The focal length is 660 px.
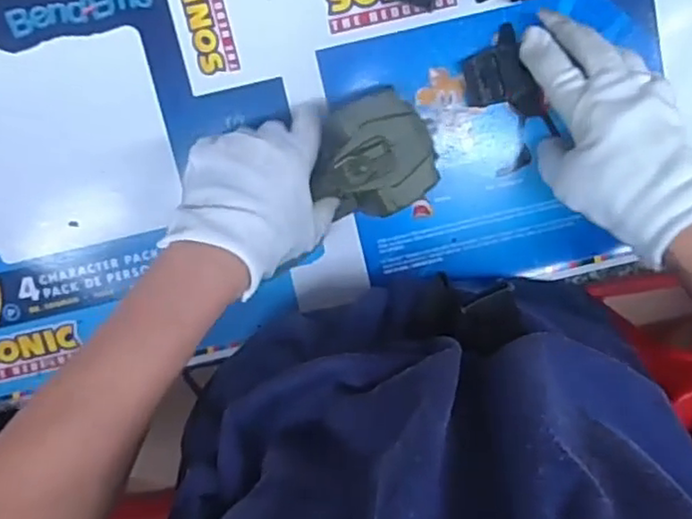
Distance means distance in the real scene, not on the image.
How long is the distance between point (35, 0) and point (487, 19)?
33.7 centimetres

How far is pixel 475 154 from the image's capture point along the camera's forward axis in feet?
1.670

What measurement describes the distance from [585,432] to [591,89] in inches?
9.45

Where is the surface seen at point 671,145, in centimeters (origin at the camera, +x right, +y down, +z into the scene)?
(20.6, -7.3, 40.5)

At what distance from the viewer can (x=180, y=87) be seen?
0.499 meters

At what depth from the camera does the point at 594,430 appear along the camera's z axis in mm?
283

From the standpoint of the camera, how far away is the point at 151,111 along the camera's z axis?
0.502 metres

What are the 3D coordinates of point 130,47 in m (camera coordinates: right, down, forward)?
(-0.160, -0.160, 0.493)

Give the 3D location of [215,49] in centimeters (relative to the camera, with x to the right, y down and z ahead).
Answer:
(-9.7, -15.9, 49.4)

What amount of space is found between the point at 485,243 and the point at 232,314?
0.699 ft

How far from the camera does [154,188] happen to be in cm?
51.1

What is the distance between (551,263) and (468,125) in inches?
5.11

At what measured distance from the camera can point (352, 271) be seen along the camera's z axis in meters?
0.526

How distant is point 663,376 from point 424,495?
0.847 meters

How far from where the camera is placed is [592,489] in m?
0.219

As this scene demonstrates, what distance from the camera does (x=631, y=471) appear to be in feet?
0.804

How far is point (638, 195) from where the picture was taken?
40.0cm
